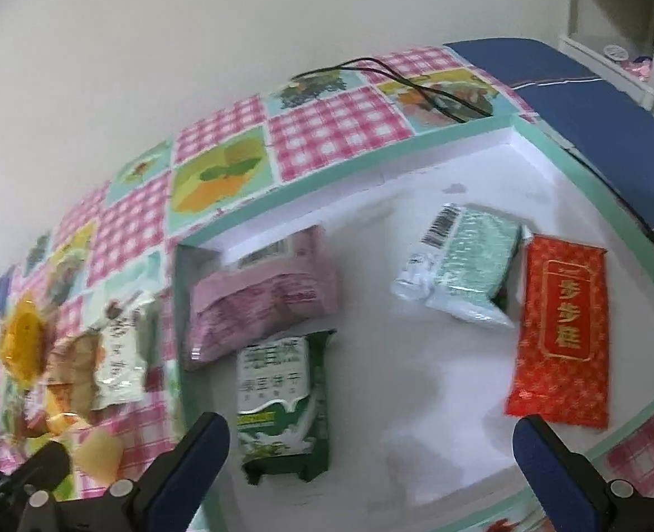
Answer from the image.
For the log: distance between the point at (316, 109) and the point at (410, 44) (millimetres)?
~204 millimetres.
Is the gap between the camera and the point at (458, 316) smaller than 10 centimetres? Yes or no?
No.
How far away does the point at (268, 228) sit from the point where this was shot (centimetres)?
~25.8 centimetres.
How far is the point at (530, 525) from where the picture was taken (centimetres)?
~10.7 centimetres.
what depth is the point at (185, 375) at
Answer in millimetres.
~184 millimetres.
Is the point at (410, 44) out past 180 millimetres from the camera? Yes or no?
Yes.
